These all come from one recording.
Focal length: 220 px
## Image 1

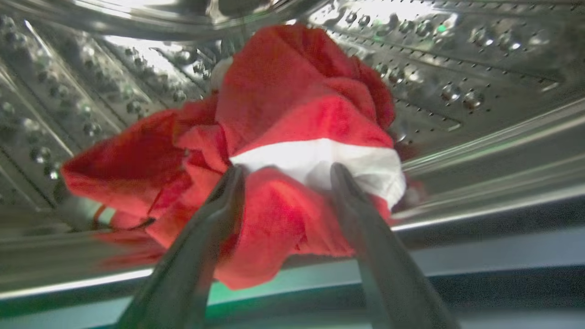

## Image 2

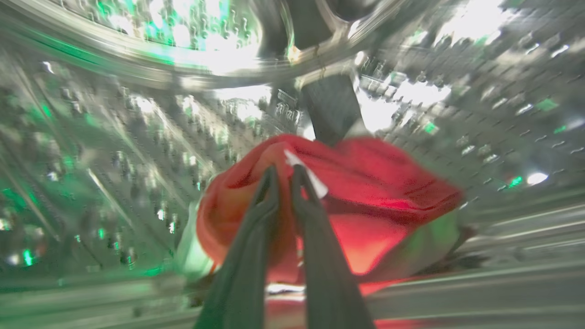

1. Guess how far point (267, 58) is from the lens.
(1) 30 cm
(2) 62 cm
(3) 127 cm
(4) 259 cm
1
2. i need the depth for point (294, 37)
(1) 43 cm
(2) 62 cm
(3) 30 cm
3
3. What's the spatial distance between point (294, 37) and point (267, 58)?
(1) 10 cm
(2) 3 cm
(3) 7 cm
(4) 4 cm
4
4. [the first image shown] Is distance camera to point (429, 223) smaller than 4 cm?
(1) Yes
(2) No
2
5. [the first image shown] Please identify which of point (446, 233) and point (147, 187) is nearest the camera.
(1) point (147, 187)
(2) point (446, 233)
2
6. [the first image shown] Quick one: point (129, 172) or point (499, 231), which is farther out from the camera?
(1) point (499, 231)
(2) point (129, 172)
2
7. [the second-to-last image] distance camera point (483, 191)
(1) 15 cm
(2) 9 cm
2
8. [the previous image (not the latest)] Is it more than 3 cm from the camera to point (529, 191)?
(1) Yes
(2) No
1
